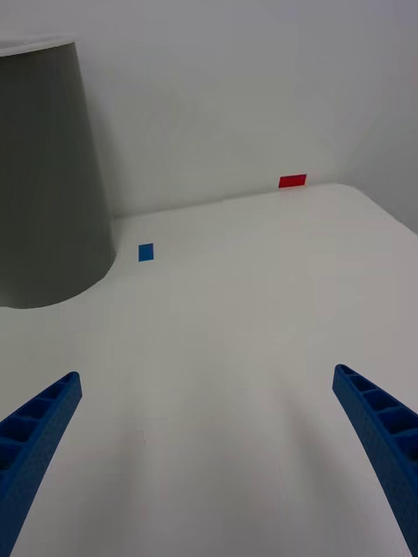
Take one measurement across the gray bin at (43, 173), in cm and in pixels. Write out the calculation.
Actual size ≈ 24.5 cm
Edge pixels: (57, 39), (57, 302)
Size in the image = 302 - 39 = 263 px
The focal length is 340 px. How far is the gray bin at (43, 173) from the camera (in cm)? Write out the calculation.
Depth = focal length × actual size / size in the image = 340 × 24.5 / 263 = 31.7 cm
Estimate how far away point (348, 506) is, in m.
0.207
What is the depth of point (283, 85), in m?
0.455
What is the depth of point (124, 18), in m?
0.377
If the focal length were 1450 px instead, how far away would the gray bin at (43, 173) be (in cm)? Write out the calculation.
Depth = focal length × actual size / size in the image = 1450 × 24.5 / 263 = 135.1 cm
